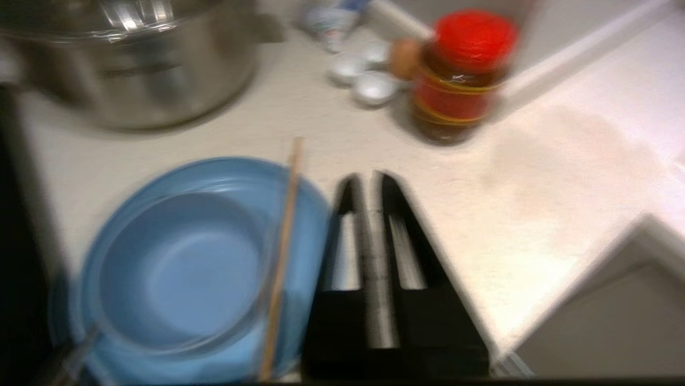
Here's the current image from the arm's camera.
Q: Between the light blue plate near (307,225) and the spot at (408,89), how far is it in millimeters?
A: Approximately 186 millimetres.
Q: Estimate the camera's range to the light blue plate near (307,225). Answer in millimeters.
A: Approximately 279 millimetres.
Q: Is the spot at (682,174) nearer the camera than the spot at (252,255), or is it the reverse?
A: The spot at (252,255).
Q: Which object has the greater depth, the spot at (225,338) or the pale countertop near (535,177)?
A: The pale countertop near (535,177).
Q: Estimate the extra distance from the camera to the spot at (408,89) compared with the spot at (258,170). Answer in millimeters.
A: Approximately 68 millimetres.
Q: Checking: how far is the pale countertop near (535,177) from the spot at (587,230) in millimeters?
A: Approximately 61 millimetres.
Q: Distance from the spot at (495,208) to the spot at (225,338) in millimeters?
A: Approximately 237 millimetres.
